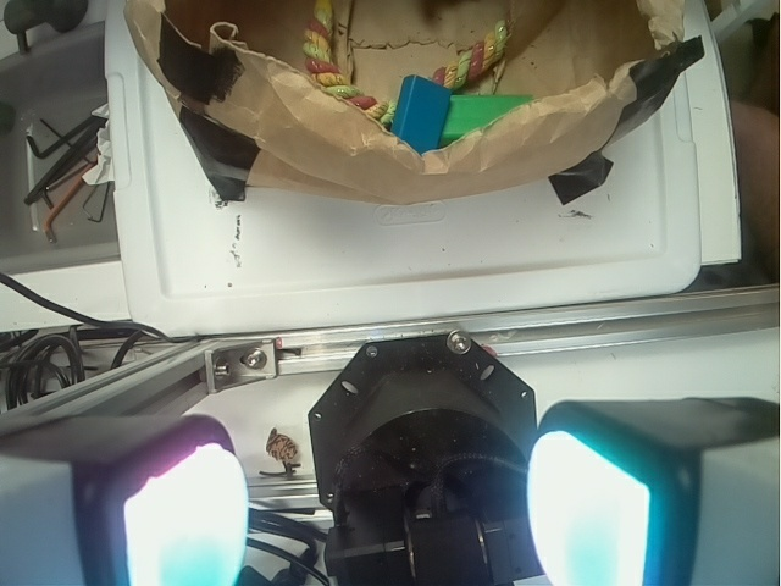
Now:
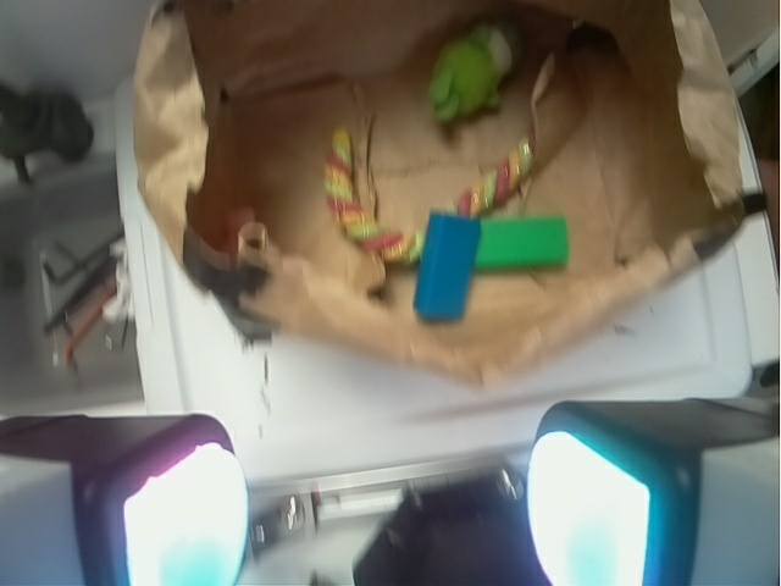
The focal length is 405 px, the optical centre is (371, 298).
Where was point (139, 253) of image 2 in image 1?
[124, 111]
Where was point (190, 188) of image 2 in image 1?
out of view
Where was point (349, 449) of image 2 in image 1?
[313, 308]
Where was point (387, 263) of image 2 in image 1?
hidden
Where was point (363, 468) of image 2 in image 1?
[324, 326]
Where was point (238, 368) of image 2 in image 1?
[211, 225]
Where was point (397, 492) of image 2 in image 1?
[356, 348]
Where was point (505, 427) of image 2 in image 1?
[460, 296]
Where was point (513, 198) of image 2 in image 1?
[486, 80]
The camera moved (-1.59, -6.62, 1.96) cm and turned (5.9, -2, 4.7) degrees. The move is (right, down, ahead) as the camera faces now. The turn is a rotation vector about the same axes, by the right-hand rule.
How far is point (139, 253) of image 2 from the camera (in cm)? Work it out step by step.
Same point in image 1: (124, 111)
Lens distortion: too large to triangulate
Depth ~ 31.0 cm
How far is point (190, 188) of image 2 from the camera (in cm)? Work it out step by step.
Same point in image 1: out of view, so can't triangulate
Depth ~ 15.9 cm
